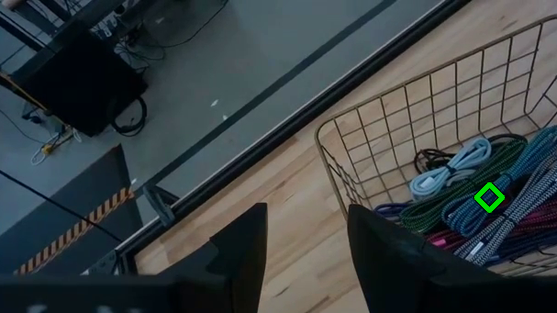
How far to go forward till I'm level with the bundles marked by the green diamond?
19.2 cm or so.

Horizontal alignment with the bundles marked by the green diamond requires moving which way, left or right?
Going by the photo, right.

